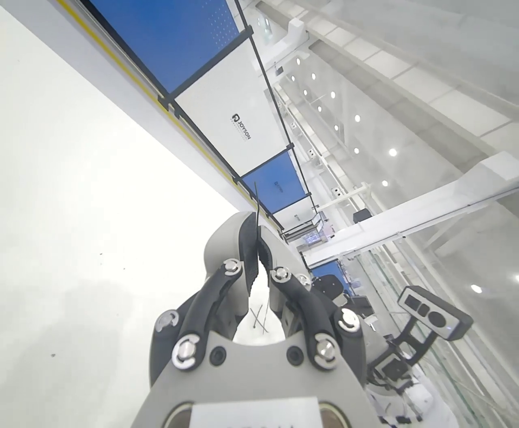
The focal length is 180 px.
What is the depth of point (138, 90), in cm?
164.1
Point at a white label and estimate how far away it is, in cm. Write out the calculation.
Pixel: (245, 412)
Edge pixels: (191, 412), (319, 412)
Apparent span = 319 − 191 = 128 px
True span ≈ 3.8 cm
Depth = focal length × true span / apparent span = 180 × 3.8 / 128 = 5.3 cm
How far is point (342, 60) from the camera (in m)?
4.09
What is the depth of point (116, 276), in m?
0.21
